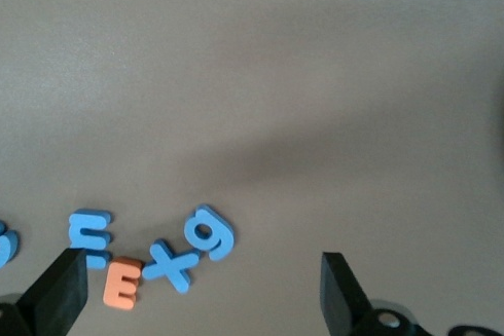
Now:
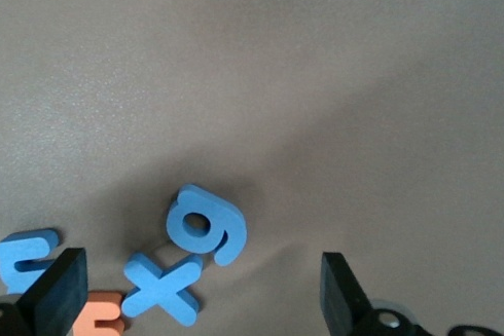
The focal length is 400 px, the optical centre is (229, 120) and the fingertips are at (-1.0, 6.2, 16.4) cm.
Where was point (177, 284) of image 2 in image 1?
[181, 265]
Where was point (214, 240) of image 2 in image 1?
[211, 243]
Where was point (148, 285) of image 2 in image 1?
[162, 261]
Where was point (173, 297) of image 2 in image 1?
[176, 273]
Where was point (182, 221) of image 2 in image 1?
[195, 227]
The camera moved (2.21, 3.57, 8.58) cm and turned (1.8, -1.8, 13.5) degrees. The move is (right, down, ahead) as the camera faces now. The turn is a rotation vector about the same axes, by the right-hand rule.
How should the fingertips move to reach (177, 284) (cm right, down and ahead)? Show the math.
In image 1: (181, 265)
Lens distortion: small
With the camera's turn undone = (181, 265) rotated by (-1.8, 1.8, -13.5) degrees = (230, 285)
Disparity in x = 230 - 177 = 53 px
Pixels from centre = 230 - 229 = 1 px
Depth = (focal length × move right - pixels from centre × move ahead) / disparity = (400 × 2.21 - 1 × 8.58) / 53 = (884 - 8.58) / 53 = 875.42 / 53 = 16.5 cm
Right of the camera = (x - centre x) × depth / focal length = (177 - 229) × 16.5 / 400 = -2.1 cm
Down from the camera = (y - centre y) × depth / focal length = (284 - 120) × 16.5 / 400 = 6.8 cm
From the fingertips = (right, down, depth) - fingertips = (-2.1, 6.8, 16.5) - (-1.0, 6.2, 16.4) = (-1.1, 0.6, 0.1) cm
Is that point where the fingertips would close? yes
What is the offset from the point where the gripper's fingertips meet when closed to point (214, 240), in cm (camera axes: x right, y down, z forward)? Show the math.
In image 1: (211, 243)
Lens distortion: small
With the camera's turn undone = (211, 243) rotated by (-1.8, 1.8, -13.5) degrees = (254, 256)
Disparity in x = 254 - 214 = 40 px
Pixels from centre = 254 - 229 = 25 px
Depth = (focal length × move right - pixels from centre × move ahead) / disparity = (400 × 2.21 - 25 × 8.58) / 40 = (884 - 214.5) / 40 = 669.5 / 40 = 16.7 cm
Right of the camera = (x - centre x) × depth / focal length = (214 - 229) × 16.7 / 400 = -0.6 cm
Down from the camera = (y - centre y) × depth / focal length = (240 - 120) × 16.7 / 400 = 5.0 cm
From the fingertips = (right, down, depth) - fingertips = (-0.6, 5.0, 16.7) - (-1.0, 6.2, 16.4) = (0.4, -1.2, 0.3) cm
Is that point where the fingertips would close? maybe
